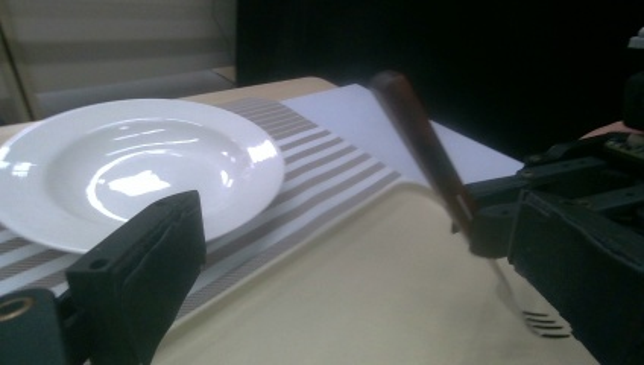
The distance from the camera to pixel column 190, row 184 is 12in.
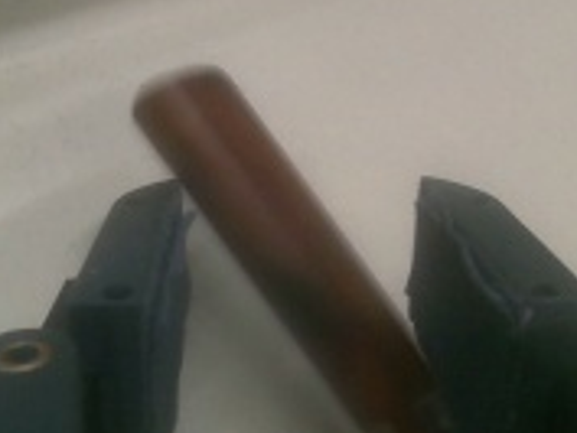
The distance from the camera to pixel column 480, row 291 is 3in.
